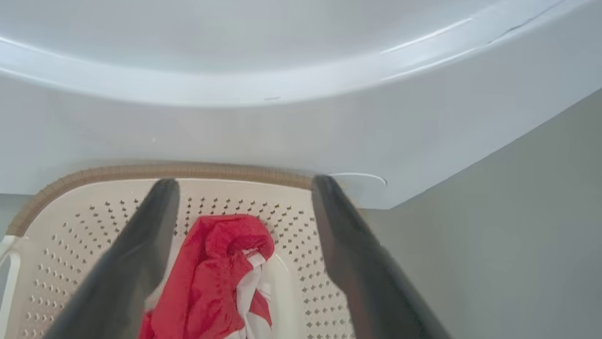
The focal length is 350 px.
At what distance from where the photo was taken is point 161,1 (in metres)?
0.175

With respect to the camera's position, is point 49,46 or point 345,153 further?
point 345,153

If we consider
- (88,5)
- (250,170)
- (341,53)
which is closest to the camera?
(88,5)

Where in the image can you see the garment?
(210,301)

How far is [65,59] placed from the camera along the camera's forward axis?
0.192 meters

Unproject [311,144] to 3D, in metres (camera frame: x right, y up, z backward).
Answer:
(0.009, 0.021, -0.306)

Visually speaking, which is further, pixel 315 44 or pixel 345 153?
pixel 345 153

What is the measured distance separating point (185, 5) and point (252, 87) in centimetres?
7.0

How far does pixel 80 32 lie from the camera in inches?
7.10

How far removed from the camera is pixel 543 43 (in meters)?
0.225

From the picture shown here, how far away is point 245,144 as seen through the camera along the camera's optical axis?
291 mm

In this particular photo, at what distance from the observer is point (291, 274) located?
1.114 ft

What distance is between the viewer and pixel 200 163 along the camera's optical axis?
310mm

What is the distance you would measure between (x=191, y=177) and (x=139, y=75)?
0.113 metres

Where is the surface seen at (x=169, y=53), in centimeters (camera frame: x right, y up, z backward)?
(-8.3, 7.4, -20.6)

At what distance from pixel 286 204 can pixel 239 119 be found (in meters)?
0.105

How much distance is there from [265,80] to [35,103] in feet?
0.514

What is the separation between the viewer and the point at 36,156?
0.262 meters
